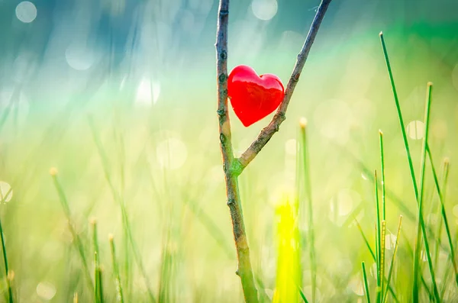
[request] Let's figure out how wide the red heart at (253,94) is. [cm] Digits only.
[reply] 2.4
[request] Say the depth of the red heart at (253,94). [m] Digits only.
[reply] 0.278
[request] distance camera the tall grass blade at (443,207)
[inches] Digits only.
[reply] 11.7
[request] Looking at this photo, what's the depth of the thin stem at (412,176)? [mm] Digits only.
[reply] 291
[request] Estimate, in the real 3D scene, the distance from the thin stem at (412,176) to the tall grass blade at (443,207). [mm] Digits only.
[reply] 21
